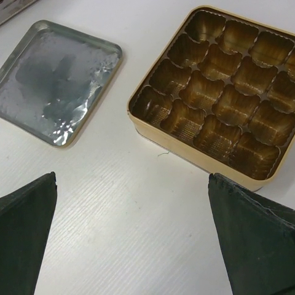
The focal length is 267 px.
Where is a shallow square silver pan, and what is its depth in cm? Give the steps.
Position in the image: (54, 80)
Endpoints: (22, 128), (80, 32)
Apparent span = √((80 − 22)² + (128 − 32)²) = 112 px
Real span ≈ 18.6 cm
Distance = focal length × real span ÷ apparent span = 267 × 18.6 ÷ 112 = 44.3 cm
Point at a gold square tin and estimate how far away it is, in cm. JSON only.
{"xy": [195, 154], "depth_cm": 29.6}
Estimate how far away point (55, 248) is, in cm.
33.8
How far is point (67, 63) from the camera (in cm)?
42.7
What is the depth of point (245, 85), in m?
0.332
